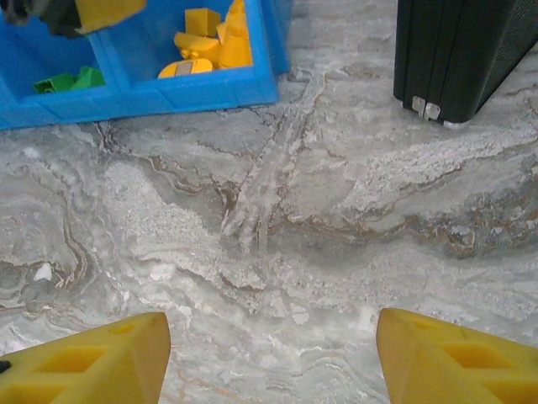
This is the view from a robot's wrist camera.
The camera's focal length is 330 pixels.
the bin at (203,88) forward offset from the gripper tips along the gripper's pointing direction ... 24.9 cm
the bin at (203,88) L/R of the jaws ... left
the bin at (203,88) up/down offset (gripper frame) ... up: 3.8 cm
